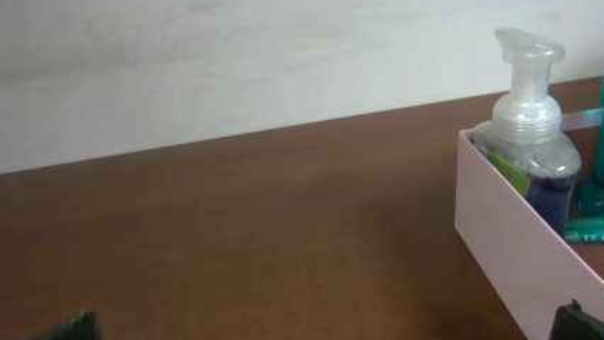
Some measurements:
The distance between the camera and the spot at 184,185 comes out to 52.5 centimeters.
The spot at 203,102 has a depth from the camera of 60.5 centimeters.
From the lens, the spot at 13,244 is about 46.4 centimeters away.
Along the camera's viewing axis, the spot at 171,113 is 60.7 centimeters out.
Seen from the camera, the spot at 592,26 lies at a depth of 61.1 centimeters.
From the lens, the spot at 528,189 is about 28.5 centimeters away.
